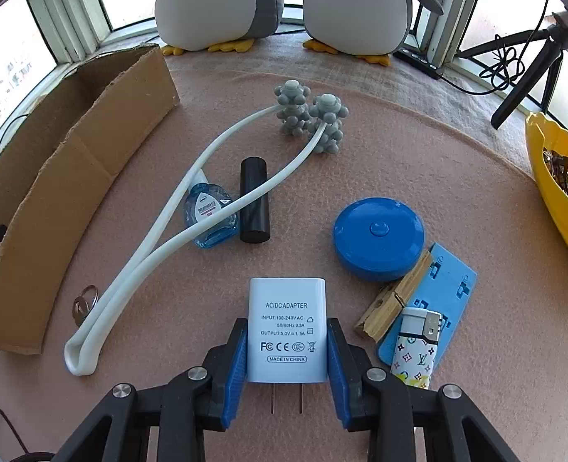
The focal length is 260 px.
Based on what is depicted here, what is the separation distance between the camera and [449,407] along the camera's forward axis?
0.050 m

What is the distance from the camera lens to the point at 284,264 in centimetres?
13.9

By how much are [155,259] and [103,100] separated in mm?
116

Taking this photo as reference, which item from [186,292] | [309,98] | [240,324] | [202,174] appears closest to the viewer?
[240,324]

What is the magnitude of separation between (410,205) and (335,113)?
0.075m

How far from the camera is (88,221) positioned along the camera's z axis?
0.490ft

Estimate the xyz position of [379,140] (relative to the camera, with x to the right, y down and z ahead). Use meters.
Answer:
(0.072, -0.071, 0.180)

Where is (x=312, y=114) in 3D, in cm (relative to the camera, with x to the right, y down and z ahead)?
(1.7, -6.9, 14.1)

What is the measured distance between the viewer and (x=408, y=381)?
0.097m

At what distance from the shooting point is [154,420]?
0.055 m

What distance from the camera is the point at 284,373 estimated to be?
92mm

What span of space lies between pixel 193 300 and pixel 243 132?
126 millimetres

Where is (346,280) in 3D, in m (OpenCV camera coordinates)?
(0.034, 0.026, 0.134)

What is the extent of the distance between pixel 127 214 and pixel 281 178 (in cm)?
11.2

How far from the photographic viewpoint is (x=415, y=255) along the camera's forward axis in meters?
0.115

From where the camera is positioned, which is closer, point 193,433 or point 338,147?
point 193,433

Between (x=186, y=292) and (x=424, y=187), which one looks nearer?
(x=186, y=292)

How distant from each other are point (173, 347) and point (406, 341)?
0.121 metres

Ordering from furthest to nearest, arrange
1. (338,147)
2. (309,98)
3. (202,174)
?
(309,98), (338,147), (202,174)

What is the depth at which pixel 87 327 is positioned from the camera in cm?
10.6

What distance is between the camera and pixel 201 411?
57mm

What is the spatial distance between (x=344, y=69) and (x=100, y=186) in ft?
0.831

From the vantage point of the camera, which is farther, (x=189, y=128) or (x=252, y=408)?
(x=189, y=128)
